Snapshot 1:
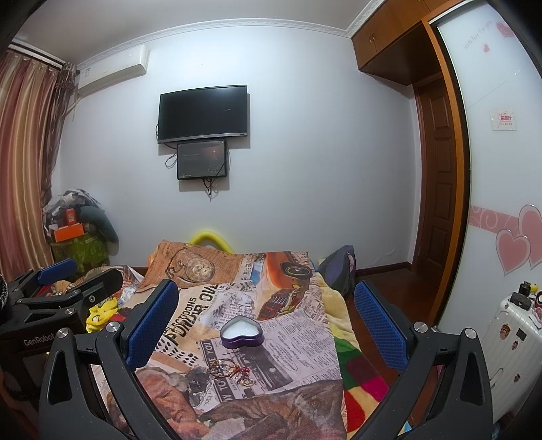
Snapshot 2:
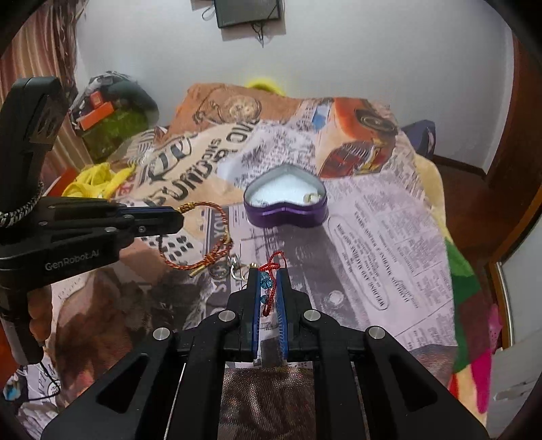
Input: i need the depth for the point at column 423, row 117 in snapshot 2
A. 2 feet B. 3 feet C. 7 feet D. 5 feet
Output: B.
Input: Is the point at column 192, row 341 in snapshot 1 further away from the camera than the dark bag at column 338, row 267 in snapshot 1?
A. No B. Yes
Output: A.
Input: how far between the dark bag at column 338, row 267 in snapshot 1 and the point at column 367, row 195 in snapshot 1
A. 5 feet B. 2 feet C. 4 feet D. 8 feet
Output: B.
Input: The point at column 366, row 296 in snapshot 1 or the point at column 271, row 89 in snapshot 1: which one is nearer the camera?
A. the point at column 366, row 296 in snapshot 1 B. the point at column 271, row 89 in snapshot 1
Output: A.
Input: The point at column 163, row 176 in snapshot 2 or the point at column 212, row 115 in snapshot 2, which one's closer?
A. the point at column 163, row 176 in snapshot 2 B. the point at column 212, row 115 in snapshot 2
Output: A.
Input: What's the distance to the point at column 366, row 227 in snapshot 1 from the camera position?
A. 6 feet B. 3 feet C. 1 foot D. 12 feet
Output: A.
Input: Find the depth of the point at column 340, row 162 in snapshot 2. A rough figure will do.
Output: 1 foot
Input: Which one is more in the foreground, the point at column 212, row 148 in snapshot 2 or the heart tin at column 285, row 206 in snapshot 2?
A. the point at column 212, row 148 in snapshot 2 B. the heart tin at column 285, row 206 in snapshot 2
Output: B.
